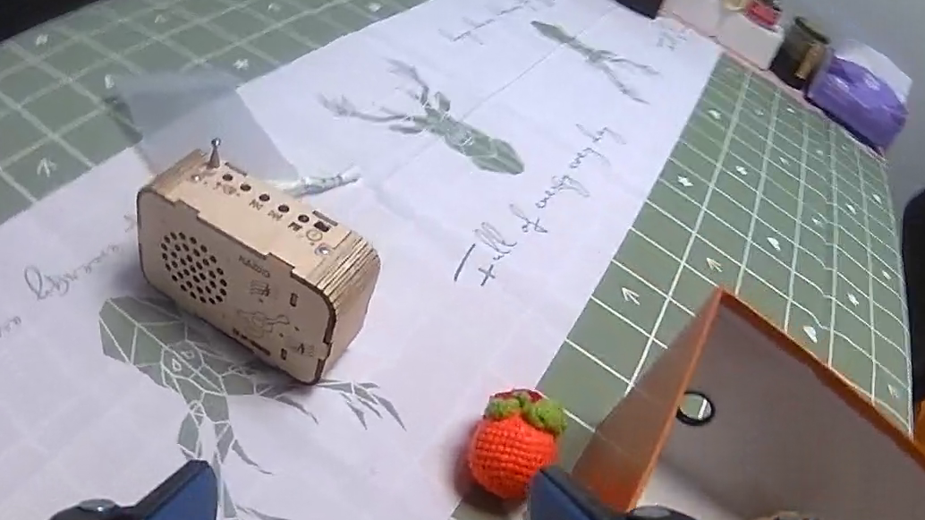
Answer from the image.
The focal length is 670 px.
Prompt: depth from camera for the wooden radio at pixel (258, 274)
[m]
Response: 0.290

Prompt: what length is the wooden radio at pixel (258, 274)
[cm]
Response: 12.1

